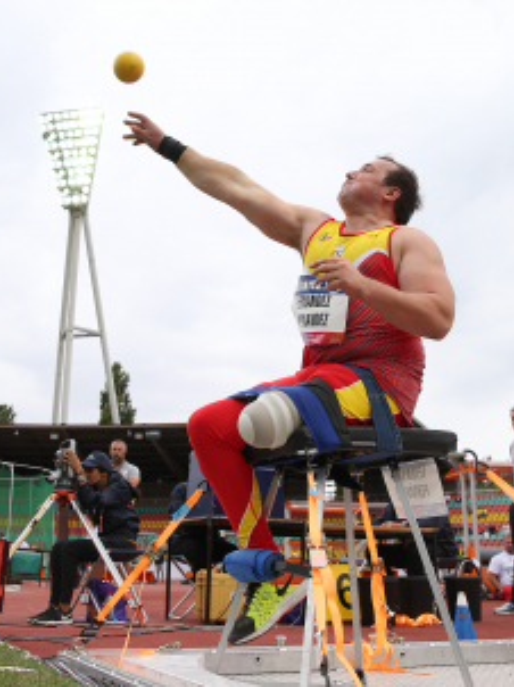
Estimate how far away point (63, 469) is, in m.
5.422
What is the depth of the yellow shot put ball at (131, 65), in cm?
321.7
